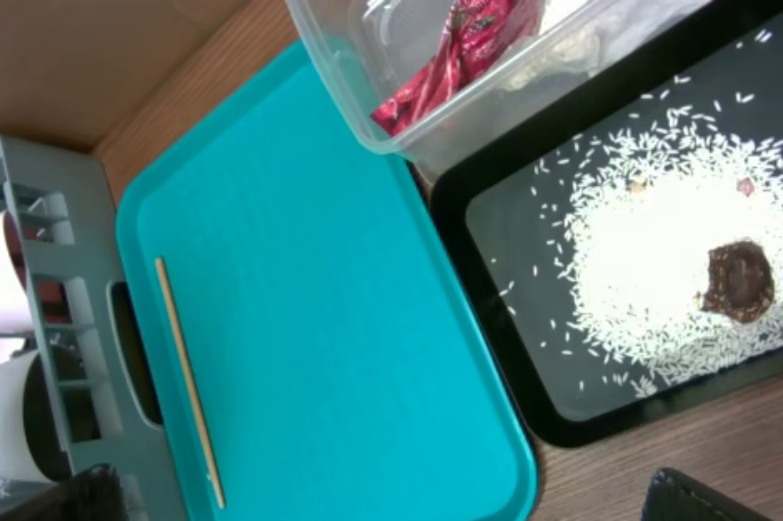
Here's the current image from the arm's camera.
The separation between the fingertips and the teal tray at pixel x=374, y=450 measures 31.7 centimetres.
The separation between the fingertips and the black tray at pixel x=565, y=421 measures 27.3 centimetres.
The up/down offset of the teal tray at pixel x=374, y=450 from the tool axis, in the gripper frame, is 19.9 centimetres down.
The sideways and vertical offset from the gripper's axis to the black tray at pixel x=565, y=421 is 11.4 centimetres right and 14.1 centimetres down.
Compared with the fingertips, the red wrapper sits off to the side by 5.1 centimetres right.
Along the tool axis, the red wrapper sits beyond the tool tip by 28.0 centimetres.
